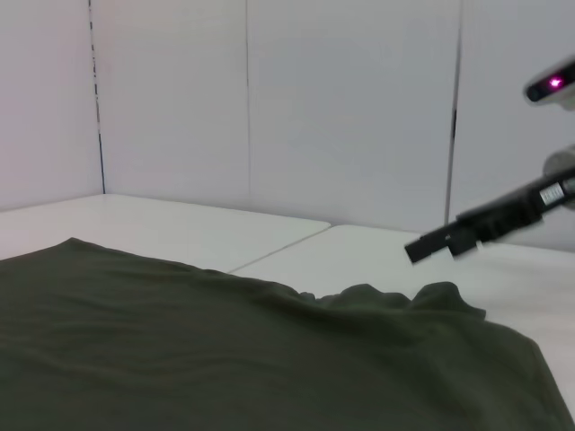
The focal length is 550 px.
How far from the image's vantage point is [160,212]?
1.014m

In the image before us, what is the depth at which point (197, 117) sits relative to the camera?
3.399ft

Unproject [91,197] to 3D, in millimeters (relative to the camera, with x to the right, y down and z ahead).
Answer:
(-393, -43, 1138)

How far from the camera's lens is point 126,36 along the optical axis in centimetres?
107.3

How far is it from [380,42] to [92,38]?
0.604m

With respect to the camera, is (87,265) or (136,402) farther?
(87,265)

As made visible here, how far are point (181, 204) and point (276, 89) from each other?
0.305 meters

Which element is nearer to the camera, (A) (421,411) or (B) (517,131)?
(A) (421,411)

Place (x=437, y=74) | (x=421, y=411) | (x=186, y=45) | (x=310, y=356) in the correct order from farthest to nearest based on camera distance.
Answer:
(x=186, y=45) > (x=437, y=74) > (x=310, y=356) > (x=421, y=411)

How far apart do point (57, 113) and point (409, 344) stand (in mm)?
880

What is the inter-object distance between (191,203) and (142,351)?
2.099ft

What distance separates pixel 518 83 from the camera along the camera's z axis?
75.0 cm

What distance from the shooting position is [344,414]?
37.3cm

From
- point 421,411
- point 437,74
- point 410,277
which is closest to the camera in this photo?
point 421,411

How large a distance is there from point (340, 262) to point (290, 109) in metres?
0.332

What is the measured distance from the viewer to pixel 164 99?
1.063m

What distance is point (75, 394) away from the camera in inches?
15.85

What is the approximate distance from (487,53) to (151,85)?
2.034ft

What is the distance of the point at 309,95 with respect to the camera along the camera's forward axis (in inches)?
35.83

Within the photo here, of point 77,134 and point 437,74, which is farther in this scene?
point 77,134

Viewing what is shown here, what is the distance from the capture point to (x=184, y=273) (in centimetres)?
65.4

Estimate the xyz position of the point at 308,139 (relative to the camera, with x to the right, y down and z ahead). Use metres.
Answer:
(0.046, -0.135, 0.930)

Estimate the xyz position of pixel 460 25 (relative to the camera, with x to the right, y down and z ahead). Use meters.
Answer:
(0.249, -0.270, 0.770)
